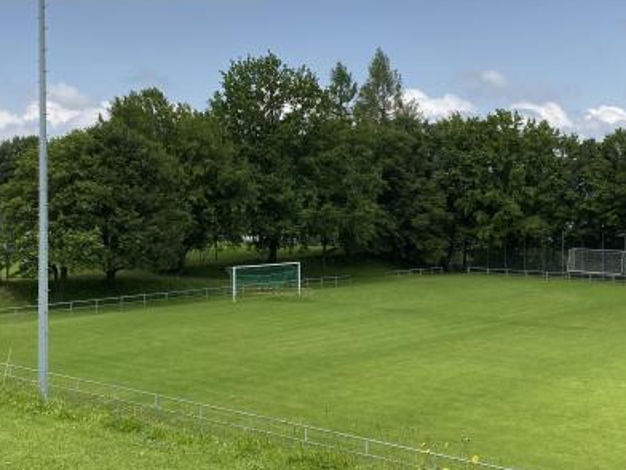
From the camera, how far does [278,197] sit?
69658 mm

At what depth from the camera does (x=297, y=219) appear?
71.9 m

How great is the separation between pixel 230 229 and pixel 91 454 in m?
55.1

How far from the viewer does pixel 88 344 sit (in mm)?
39807

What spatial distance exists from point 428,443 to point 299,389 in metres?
8.07

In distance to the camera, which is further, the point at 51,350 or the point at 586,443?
the point at 51,350

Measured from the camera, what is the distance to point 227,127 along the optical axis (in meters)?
73.0

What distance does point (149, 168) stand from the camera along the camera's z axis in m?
60.1

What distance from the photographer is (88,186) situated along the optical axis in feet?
185

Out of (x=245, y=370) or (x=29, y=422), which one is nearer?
(x=29, y=422)

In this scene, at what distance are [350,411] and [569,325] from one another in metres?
25.0

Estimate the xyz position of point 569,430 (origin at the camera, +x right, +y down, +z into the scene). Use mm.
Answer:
(7736, 5913, 26132)

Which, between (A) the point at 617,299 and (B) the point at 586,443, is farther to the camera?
(A) the point at 617,299

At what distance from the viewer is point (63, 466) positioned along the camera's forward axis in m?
13.0

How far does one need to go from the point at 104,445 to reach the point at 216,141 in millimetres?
54027

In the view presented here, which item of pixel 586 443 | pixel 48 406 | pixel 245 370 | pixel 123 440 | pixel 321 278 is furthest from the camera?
pixel 321 278

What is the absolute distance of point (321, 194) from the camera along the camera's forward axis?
2933 inches

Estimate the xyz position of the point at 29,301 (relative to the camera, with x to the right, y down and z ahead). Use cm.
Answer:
(-1956, 459, 5631)

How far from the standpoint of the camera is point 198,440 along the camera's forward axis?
16281mm

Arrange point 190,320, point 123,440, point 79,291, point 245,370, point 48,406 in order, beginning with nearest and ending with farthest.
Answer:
1. point 123,440
2. point 48,406
3. point 245,370
4. point 190,320
5. point 79,291

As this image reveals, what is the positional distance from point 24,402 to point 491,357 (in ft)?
80.0

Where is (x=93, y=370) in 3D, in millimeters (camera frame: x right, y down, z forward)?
(-8986, 5526, 33684)

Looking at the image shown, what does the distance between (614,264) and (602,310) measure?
2689 centimetres
